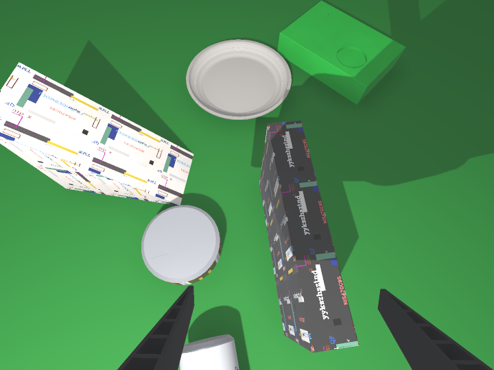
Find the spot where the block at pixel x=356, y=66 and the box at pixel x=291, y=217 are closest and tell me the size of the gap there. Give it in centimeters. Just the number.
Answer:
18
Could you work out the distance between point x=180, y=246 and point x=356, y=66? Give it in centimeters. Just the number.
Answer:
35
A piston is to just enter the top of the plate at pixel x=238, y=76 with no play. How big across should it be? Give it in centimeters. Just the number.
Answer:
15
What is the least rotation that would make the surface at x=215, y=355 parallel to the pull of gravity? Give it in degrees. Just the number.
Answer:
69
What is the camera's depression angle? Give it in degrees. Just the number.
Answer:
66
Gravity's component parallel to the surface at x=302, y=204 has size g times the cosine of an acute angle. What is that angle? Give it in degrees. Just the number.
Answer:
90
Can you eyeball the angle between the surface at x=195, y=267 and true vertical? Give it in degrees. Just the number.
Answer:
90
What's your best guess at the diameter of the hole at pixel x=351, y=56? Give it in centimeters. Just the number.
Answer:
4
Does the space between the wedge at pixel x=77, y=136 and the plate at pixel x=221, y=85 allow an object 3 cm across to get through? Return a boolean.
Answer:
true
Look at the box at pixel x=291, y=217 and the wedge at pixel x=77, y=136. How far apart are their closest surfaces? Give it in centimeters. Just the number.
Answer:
9
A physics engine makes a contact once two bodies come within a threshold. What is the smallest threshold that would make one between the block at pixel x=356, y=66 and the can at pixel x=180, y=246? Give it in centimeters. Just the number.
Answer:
28
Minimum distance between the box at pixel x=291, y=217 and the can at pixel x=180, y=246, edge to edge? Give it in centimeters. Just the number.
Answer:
6
